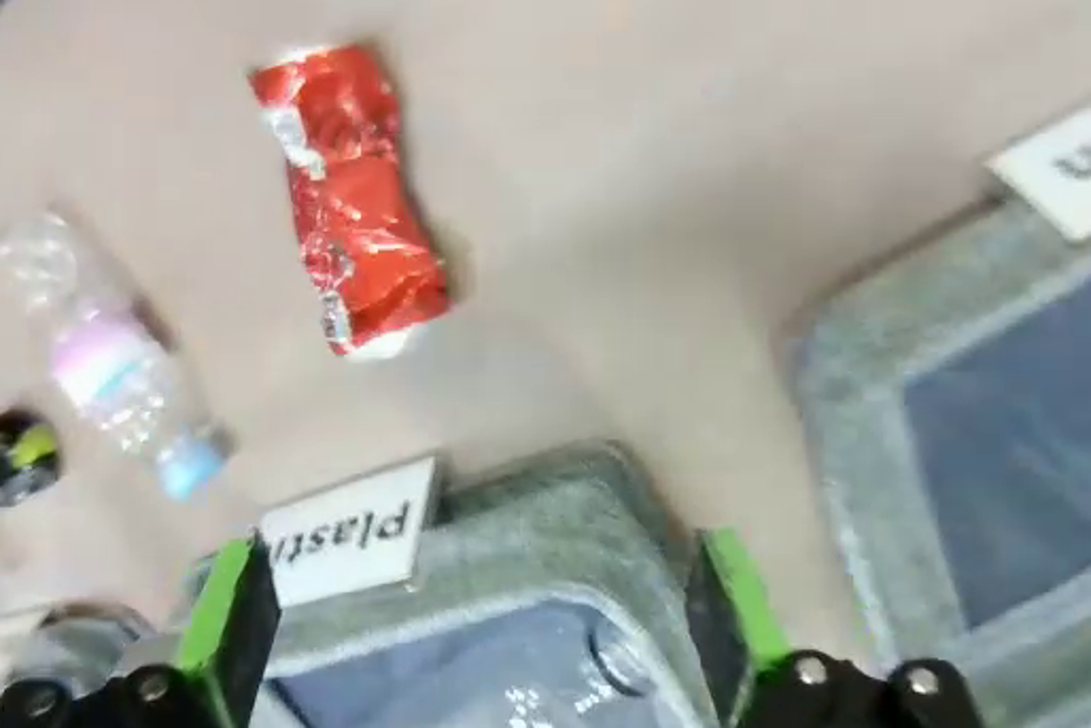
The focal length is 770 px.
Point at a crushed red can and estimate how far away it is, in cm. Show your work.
Position in the image: (327, 98)
Endpoints: (312, 50), (397, 346)
Size in the image = √((397 - 312)² + (346 - 50)²) = 308 px
True size ≈ 12.3 cm
Depth = focal length · true size / size in the image = 770 · 12.3 / 308 = 30.8 cm
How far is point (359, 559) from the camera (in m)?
0.325
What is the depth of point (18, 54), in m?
0.365
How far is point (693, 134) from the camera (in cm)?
28.7
